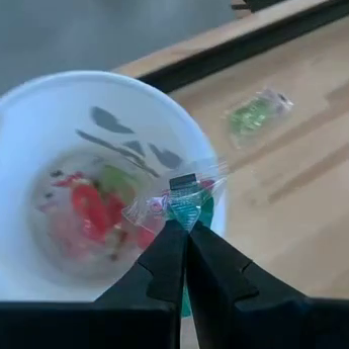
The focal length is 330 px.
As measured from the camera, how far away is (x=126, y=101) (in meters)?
0.207

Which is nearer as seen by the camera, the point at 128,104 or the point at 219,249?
the point at 219,249

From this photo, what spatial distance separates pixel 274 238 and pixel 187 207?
0.227 metres

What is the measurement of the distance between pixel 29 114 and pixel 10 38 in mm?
1157

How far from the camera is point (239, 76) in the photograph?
340mm

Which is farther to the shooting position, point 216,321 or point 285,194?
point 285,194

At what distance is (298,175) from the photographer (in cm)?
33.2

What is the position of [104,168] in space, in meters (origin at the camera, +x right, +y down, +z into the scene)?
(-0.059, -0.005, 0.275)

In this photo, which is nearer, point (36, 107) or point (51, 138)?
point (36, 107)

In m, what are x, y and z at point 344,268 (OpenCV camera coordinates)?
(0.164, 0.091, 0.322)

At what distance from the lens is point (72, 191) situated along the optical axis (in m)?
0.260

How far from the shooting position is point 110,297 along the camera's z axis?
0.058 meters

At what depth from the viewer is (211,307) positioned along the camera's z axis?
7.3 centimetres

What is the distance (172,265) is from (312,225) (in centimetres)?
28.7

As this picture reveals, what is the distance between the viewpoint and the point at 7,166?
207 millimetres

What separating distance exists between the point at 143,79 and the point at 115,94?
110 millimetres

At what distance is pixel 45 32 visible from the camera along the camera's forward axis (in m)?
1.165
